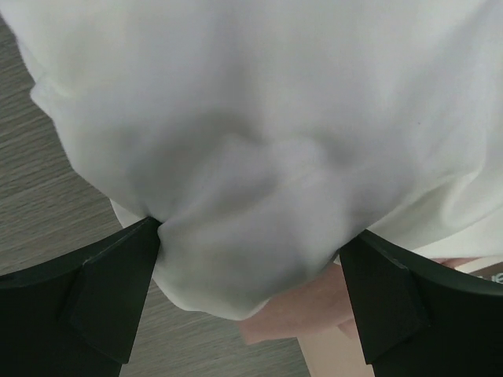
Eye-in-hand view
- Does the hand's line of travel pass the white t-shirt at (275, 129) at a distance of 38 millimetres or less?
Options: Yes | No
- No
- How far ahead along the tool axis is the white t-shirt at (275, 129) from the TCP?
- 0.4 inches
